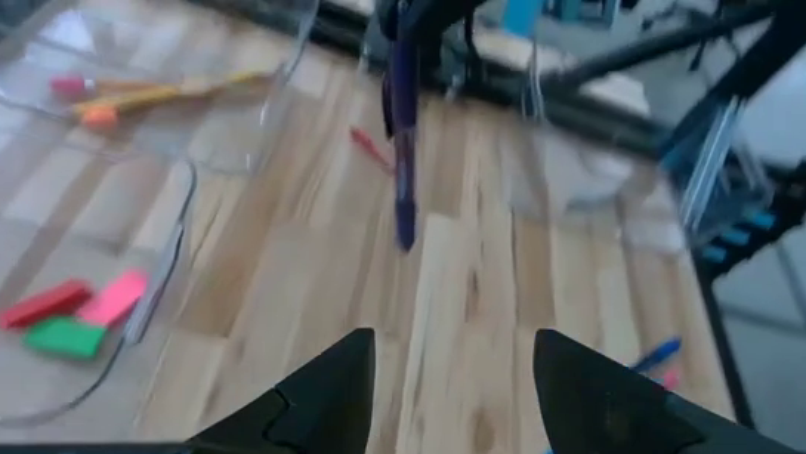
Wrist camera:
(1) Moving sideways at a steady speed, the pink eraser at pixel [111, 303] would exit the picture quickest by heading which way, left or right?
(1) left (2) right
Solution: (1) left
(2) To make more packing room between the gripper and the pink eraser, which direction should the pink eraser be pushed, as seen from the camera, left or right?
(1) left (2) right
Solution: (1) left
